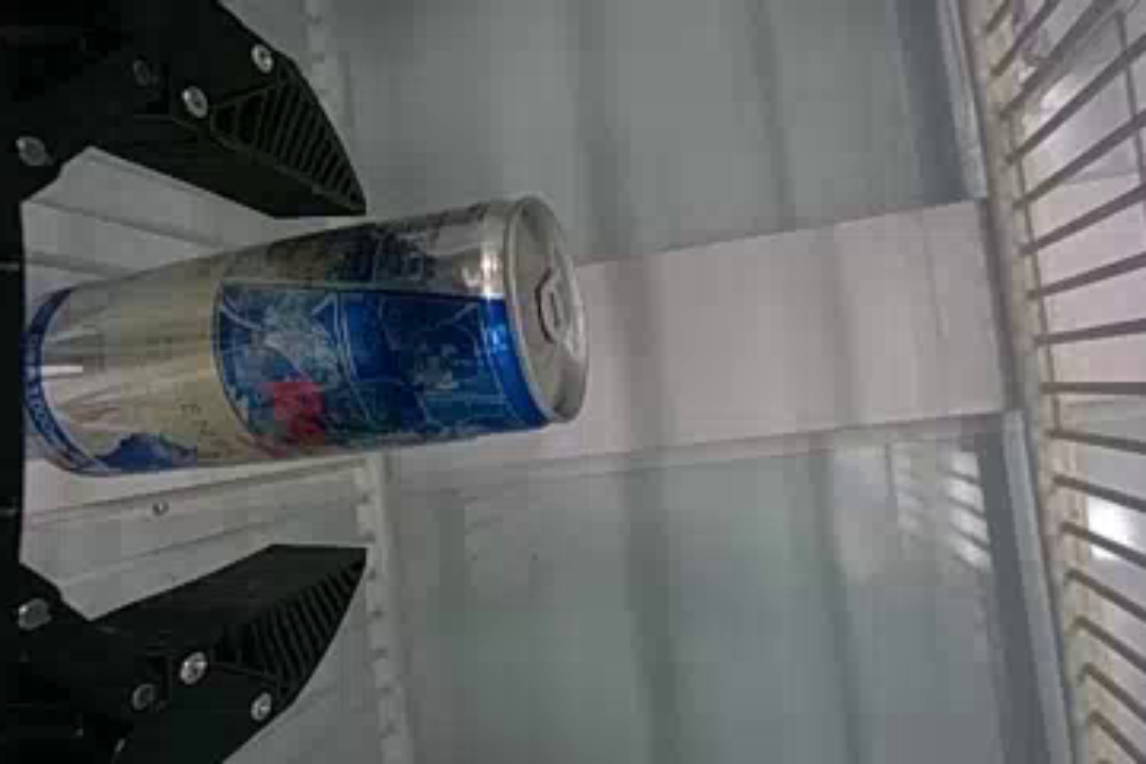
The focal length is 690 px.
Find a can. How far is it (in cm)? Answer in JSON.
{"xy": [380, 335], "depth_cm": 14.0}
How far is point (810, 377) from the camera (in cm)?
28.2
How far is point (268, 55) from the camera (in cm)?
12.8
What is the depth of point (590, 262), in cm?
31.4
